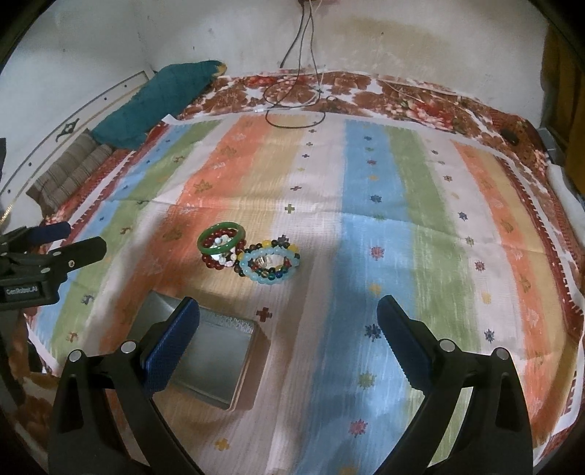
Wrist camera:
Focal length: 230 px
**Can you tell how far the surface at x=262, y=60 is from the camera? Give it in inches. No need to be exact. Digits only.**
30

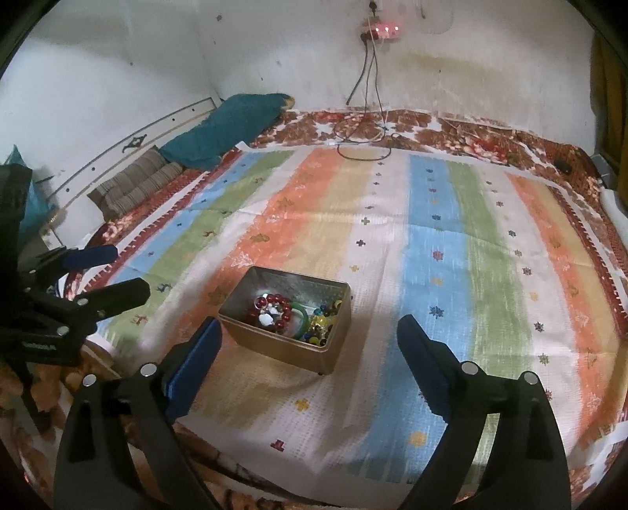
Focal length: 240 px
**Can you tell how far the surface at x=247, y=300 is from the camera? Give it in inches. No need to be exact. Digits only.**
13

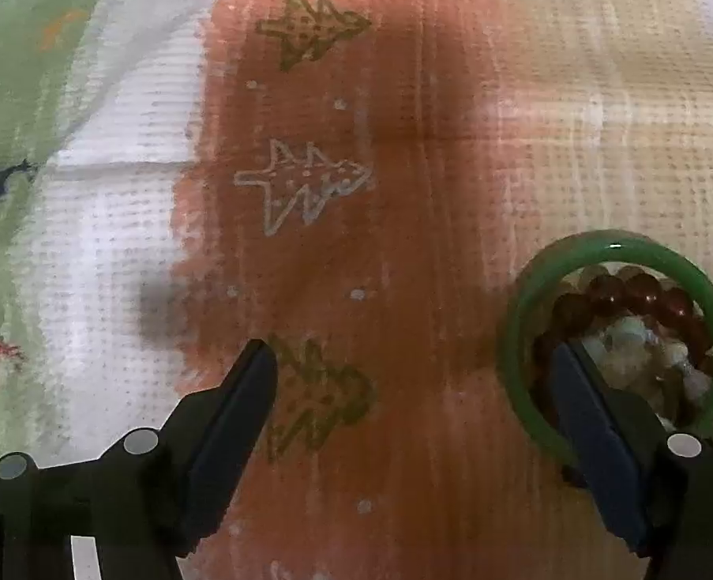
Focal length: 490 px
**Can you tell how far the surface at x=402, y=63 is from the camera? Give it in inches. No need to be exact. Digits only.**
6

